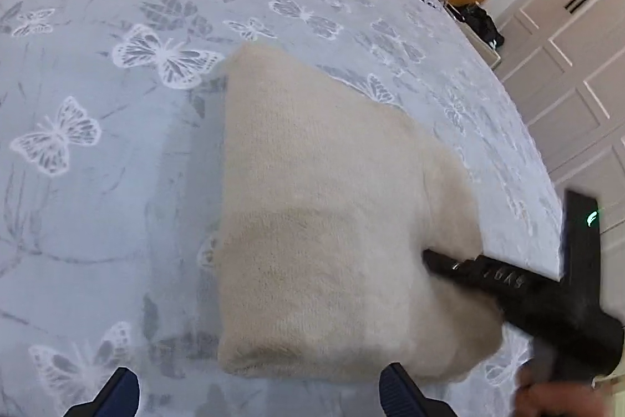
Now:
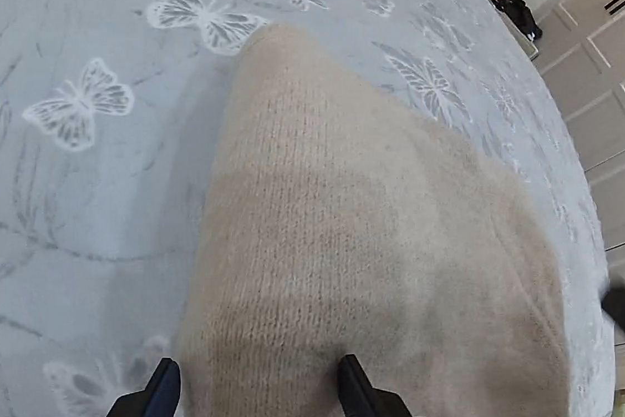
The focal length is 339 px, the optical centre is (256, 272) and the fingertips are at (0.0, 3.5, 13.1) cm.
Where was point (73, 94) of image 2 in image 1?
[51, 128]
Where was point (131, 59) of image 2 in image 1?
[99, 96]
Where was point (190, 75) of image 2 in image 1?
[148, 109]
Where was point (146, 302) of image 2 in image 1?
[113, 295]
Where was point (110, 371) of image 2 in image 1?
[84, 352]
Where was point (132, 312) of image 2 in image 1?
[102, 304]
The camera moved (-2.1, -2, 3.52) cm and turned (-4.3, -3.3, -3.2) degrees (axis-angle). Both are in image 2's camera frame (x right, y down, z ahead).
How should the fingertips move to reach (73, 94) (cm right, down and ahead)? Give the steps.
Same point in image 1: (51, 128)
Lens distortion: too large to triangulate
Depth ≈ 17.7 cm
Right of the camera ≈ -12.1 cm
Down from the camera ≈ -11.7 cm
Offset = (right, down, depth) - fingertips = (-12.1, -11.7, 17.7) - (0.0, 3.5, 13.1) = (-12.1, -15.2, 4.6) cm
Would the fingertips close on that exact spot? no
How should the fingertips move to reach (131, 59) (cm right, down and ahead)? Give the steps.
Same point in image 1: (99, 96)
Lens distortion: too large to triangulate
Depth ≈ 19.8 cm
Right of the camera ≈ -9.1 cm
Down from the camera ≈ -15.4 cm
Offset = (right, down, depth) - fingertips = (-9.1, -15.4, 19.8) - (0.0, 3.5, 13.1) = (-9.1, -18.9, 6.7) cm
Would the fingertips close on that exact spot? no
